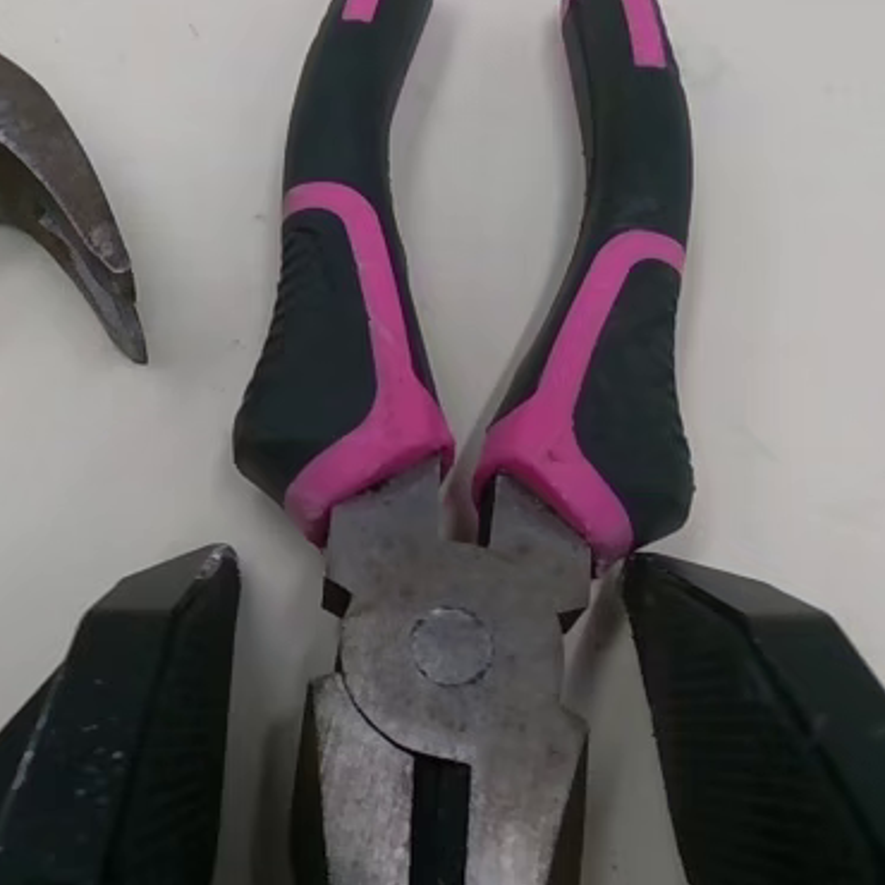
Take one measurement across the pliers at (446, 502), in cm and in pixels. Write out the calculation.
Physical size ≈ 4.2 cm
Edge pixels: (281, 502), (690, 502)
Size in the image = 690 − 281 = 409 px
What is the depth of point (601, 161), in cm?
11.7
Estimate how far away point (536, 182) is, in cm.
12.9
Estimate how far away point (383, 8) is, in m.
0.119
